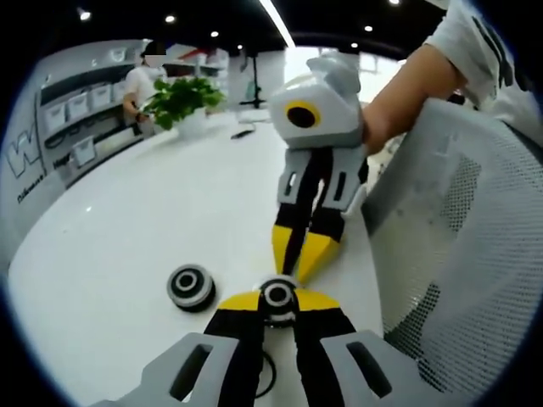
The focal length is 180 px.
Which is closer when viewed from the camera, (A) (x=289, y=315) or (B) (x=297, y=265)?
(A) (x=289, y=315)

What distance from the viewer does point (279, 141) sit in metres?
0.53

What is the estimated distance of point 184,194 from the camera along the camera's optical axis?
0.936 feet

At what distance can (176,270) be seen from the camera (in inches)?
5.42

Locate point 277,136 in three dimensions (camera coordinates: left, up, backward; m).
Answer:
(-0.008, 0.254, -0.589)

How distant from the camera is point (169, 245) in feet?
0.62

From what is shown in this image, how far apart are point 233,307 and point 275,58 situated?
5010 millimetres

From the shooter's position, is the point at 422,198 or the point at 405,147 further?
the point at 405,147

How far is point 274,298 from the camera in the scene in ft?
0.40

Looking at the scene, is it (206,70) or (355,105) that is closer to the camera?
(355,105)

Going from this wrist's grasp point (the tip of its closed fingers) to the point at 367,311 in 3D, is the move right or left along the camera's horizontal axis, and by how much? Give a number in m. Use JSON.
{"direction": "right", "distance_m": 0.074}

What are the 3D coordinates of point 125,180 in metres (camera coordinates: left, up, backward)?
(0.425, 0.083, -0.379)

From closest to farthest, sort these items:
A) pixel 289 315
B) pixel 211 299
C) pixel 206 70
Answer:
1. pixel 289 315
2. pixel 211 299
3. pixel 206 70

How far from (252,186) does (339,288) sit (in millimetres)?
208

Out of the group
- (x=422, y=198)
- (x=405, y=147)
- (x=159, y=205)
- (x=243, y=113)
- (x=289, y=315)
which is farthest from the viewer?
(x=243, y=113)

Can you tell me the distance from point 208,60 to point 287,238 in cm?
425.2

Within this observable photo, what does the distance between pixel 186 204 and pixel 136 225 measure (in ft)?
0.30

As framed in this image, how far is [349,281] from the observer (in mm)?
147

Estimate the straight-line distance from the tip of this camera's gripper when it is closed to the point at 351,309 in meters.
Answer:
0.07

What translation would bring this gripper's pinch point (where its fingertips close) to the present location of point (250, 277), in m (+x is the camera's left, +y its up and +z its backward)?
(0.026, -0.004, -0.040)

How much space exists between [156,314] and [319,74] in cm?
24.5

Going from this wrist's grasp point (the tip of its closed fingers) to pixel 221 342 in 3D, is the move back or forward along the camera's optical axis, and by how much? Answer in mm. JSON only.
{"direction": "back", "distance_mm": 62}

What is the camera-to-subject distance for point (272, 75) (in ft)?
11.69

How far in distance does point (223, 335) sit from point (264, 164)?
347 millimetres

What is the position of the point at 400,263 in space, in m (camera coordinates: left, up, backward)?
(-0.145, -0.063, -0.167)

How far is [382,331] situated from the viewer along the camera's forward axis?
10.2cm

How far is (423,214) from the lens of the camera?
0.15 m
